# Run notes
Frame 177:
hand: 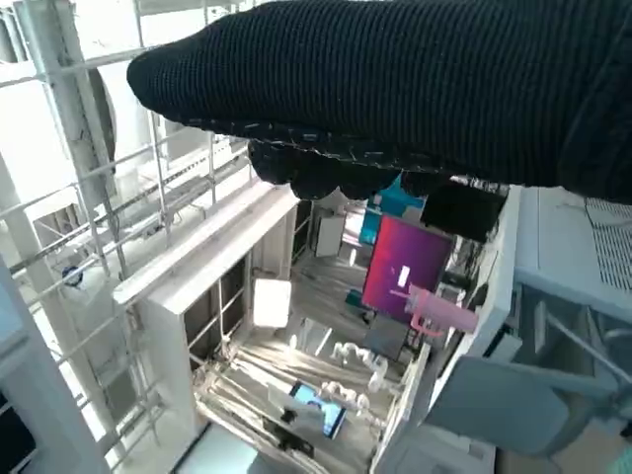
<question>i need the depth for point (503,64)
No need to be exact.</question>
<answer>roughly 2 in</answer>
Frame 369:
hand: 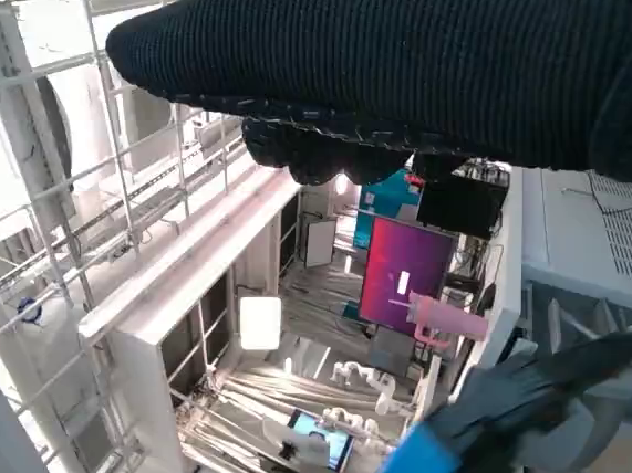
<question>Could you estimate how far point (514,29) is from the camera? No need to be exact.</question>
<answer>roughly 2 in</answer>
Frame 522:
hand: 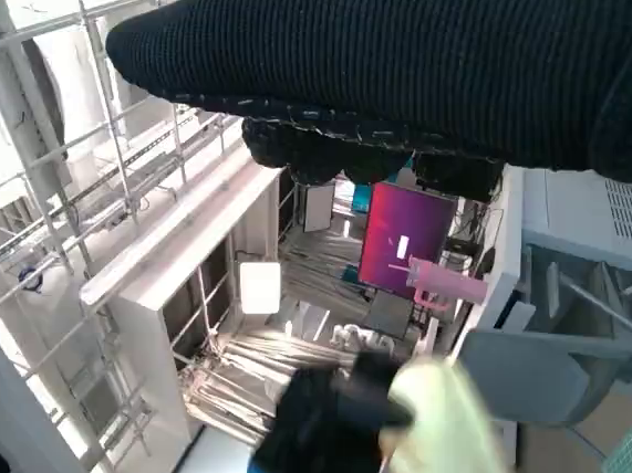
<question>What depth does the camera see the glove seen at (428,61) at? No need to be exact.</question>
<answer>roughly 3 in</answer>
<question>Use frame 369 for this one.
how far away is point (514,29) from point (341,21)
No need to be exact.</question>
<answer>roughly 1 in</answer>
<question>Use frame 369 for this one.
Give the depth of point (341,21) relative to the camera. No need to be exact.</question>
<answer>roughly 3 in</answer>
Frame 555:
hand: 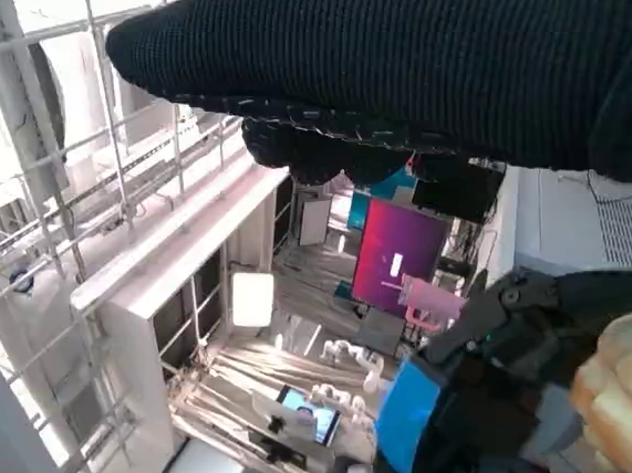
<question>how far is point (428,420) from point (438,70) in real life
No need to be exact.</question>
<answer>roughly 5 in</answer>
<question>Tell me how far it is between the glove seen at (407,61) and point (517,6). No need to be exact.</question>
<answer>roughly 1 in</answer>
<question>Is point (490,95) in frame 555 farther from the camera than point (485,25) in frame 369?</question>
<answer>yes</answer>
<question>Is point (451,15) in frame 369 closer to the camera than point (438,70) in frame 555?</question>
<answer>yes</answer>
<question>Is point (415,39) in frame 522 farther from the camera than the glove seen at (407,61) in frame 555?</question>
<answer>no</answer>
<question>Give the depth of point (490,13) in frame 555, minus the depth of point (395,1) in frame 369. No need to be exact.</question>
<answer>1 in</answer>
